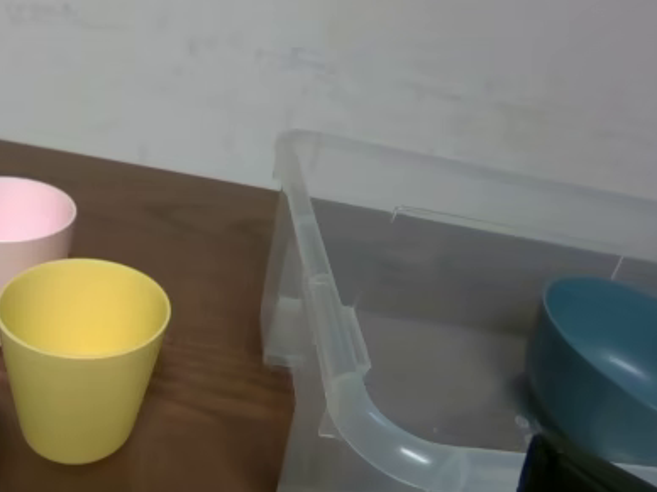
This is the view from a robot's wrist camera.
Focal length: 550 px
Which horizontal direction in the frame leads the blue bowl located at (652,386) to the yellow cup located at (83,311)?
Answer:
left
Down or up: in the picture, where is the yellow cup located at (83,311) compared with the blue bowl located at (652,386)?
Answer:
up
